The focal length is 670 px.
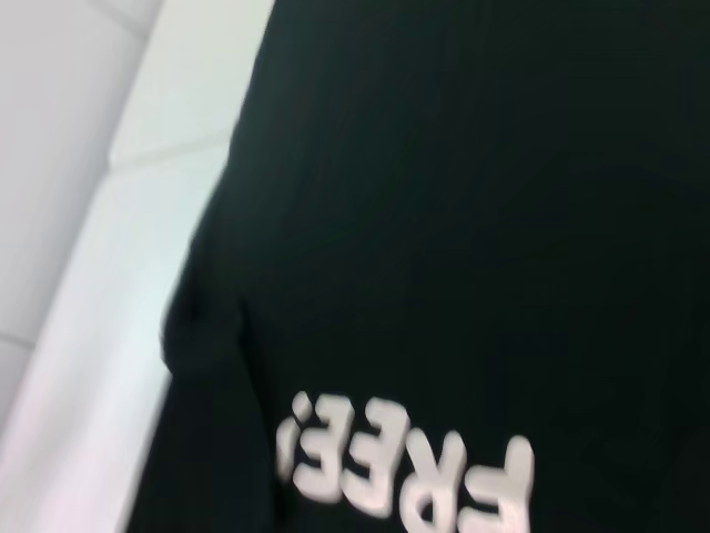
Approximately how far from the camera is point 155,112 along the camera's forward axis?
0.74 meters

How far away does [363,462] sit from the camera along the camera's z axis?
363 millimetres

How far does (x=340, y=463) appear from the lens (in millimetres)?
374

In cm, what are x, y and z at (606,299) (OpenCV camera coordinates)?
(10.9, 1.4, 30.2)

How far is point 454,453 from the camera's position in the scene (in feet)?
1.07

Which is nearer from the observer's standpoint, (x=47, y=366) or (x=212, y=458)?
(x=212, y=458)

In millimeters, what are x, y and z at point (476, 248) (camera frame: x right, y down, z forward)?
(62, -11, 362)

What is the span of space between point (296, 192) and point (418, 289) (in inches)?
6.16

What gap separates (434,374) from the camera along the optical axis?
35.2cm

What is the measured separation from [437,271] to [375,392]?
0.08m

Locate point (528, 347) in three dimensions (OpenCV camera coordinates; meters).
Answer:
(0.079, 0.037, 0.319)

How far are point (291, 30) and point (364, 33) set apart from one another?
10.6 centimetres

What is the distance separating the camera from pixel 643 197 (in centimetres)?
30.7

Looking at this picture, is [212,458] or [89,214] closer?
[212,458]

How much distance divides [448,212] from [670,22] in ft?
0.47

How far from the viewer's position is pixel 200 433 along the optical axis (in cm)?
46.6

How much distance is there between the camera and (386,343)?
1.254 ft

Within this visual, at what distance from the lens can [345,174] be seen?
1.521ft

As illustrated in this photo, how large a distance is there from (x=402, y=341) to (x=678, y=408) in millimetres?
150

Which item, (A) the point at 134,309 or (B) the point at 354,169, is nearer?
(B) the point at 354,169

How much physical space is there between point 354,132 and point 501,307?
0.19 m

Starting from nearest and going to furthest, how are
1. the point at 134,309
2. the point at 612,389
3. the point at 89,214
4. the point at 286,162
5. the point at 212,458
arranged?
the point at 612,389
the point at 212,458
the point at 286,162
the point at 134,309
the point at 89,214

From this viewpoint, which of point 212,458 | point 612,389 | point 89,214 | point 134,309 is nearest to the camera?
point 612,389
